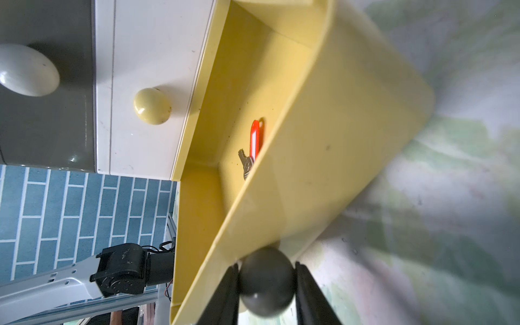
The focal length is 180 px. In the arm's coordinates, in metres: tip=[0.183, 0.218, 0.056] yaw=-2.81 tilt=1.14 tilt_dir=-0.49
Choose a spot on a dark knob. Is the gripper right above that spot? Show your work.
Dark knob: at (266, 284)
Where the gripper would land: (323, 262)
Error right in the image ~ 0.015 m, after correcting for the viewing angle (in raw pixels, the point is left of the landing spot)
Error up in the image ~ -0.001 m
Image right, in the arm's axes = (cos(yaw), sin(yaw)) = (cos(-2.81), sin(-2.81)) = (-0.946, -0.326)
Image up, in the arm's axes = (-sin(yaw), cos(yaw)) = (0.326, -0.946)
Move = error right * image right + error up * image up = 0.015 * (-0.946, -0.326) + (-0.001) * (0.326, -0.946) = (-0.015, -0.004) m
Goal = tip + move = (0.183, 0.218) + (-0.015, -0.004) = (0.168, 0.214) m
Length of the move = sqrt((-0.015)**2 + (-0.004)**2) = 0.016 m
Lined up (within 0.02 m)? 0.016 < 0.02, so yes
